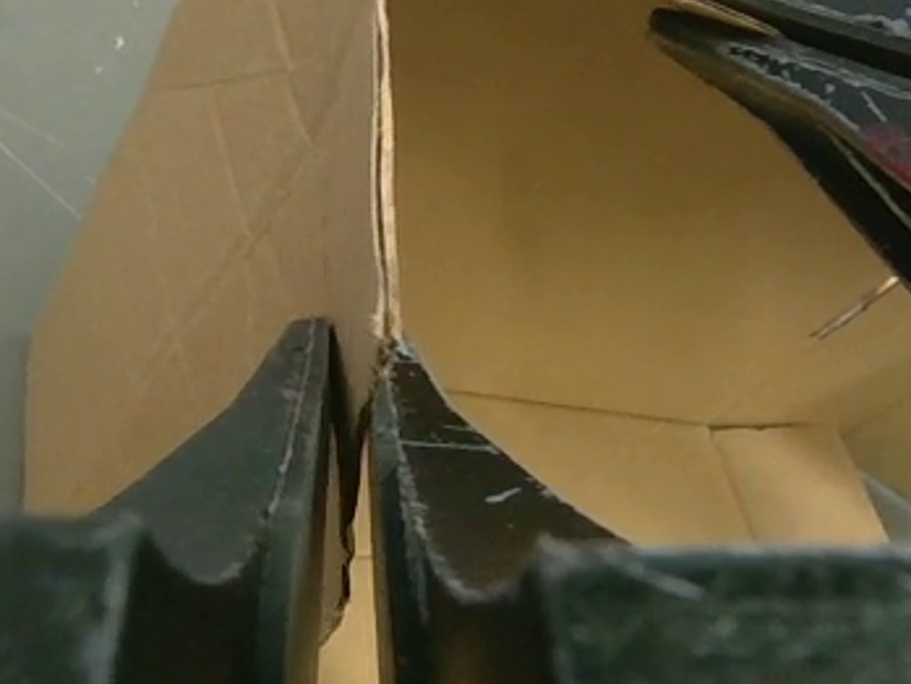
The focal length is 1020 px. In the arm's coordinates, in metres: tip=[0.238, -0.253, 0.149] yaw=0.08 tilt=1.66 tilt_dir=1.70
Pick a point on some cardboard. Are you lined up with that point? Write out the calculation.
Cardboard: at (416, 129)
Spot straight below the gripper: (87, 672)
Gap right in the picture ≈ 0.027 m
Gap up in the picture ≈ 0.088 m
Picture right, in the arm's axes = (cos(yaw), sin(yaw)) = (cos(0.08), sin(0.08)) = (0.997, 0.080)
Picture up, in the arm's axes = (-sin(yaw), cos(yaw)) = (-0.080, 0.997)
Move = gap right · picture right + gap up · picture up = 0.027 · (0.997, 0.080) + 0.088 · (-0.080, 0.997) = (0.020, 0.090) m
Target = tip + move = (0.238, -0.253) + (0.020, 0.090) = (0.258, -0.163) m
Length of the move = √(0.020² + 0.090²) = 0.092 m
Lined up (within 0.02 m)? 0.092 ≥ 0.02, so no
